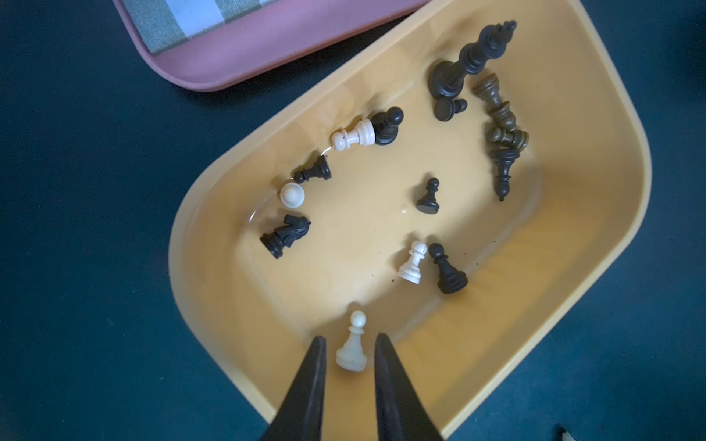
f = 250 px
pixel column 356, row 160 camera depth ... 17 centimetres
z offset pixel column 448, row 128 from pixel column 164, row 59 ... 4 centimetres
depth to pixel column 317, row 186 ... 17 centimetres
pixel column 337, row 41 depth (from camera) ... 16 centimetres
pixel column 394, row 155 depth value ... 18 centimetres
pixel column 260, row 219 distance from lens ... 16 centimetres
